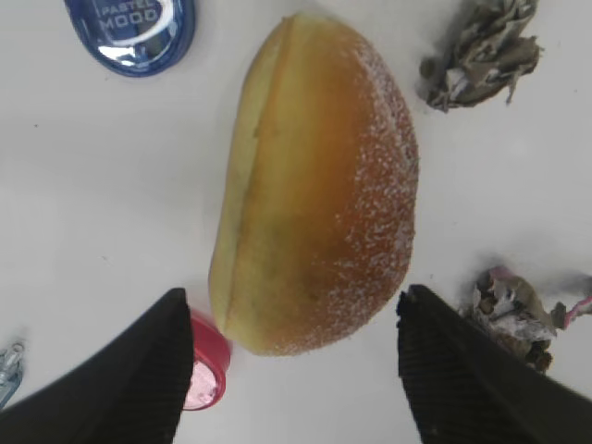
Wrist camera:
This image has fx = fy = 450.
**Question:** Looking at the picture, would you say the sugar-dusted orange-brown bread roll is left or right of the translucent blue pencil sharpener at (x=139, y=37)?
**Answer:** right

**Question:** To end up at the red pencil sharpener at (x=210, y=346), should the sugar-dusted orange-brown bread roll be nudged left or right?
**Answer:** left

**Question:** Looking at the red pencil sharpener at (x=210, y=346), would the sugar-dusted orange-brown bread roll have to come closer to the camera or go farther from it to end up there?
**Answer:** farther

